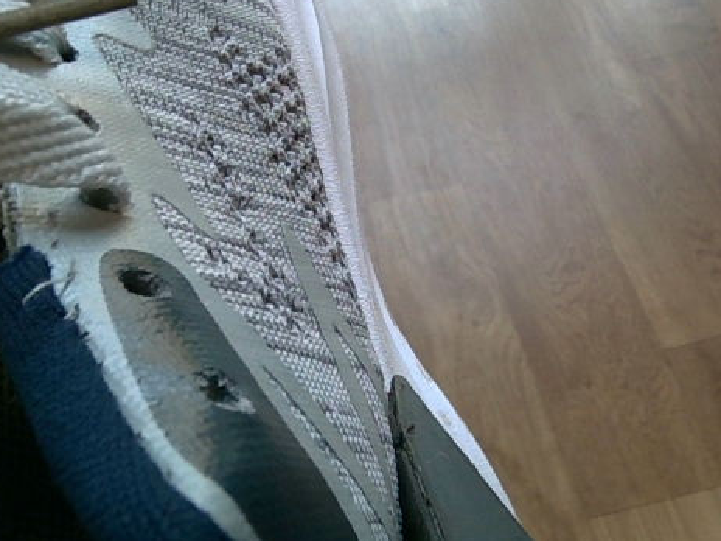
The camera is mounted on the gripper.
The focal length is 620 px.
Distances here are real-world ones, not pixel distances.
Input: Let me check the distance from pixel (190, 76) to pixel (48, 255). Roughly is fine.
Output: Looks like 4 centimeters.
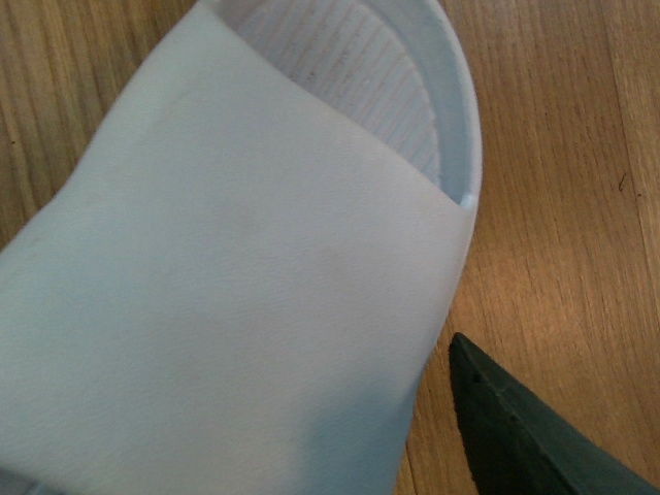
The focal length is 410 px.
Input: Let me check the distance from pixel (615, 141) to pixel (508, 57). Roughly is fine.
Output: Looks like 5 centimeters.
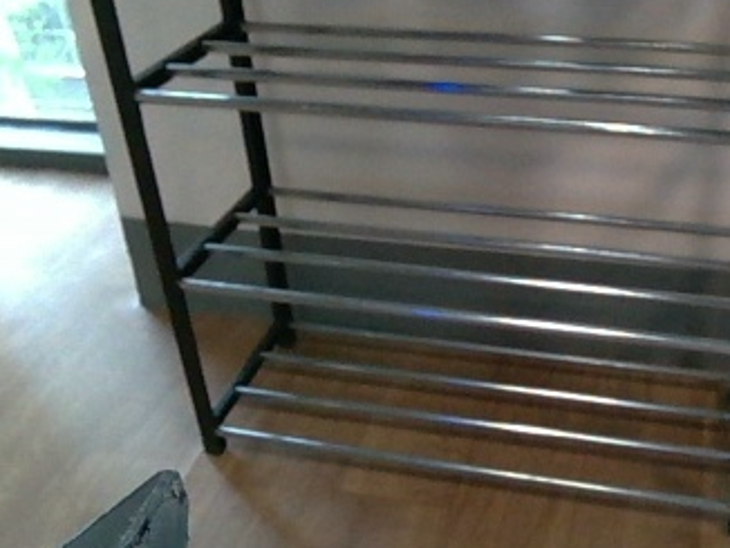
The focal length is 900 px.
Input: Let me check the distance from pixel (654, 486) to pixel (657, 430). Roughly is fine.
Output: Looks like 8 centimeters.
